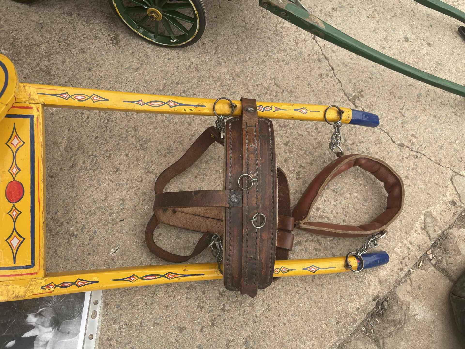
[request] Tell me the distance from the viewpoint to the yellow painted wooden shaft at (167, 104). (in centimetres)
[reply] 43.5 cm
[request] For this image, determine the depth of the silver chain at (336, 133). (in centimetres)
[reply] 47.8 cm
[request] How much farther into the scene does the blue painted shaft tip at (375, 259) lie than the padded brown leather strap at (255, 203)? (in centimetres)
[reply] 9.8 cm
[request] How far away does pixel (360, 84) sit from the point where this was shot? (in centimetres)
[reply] 60.8 cm
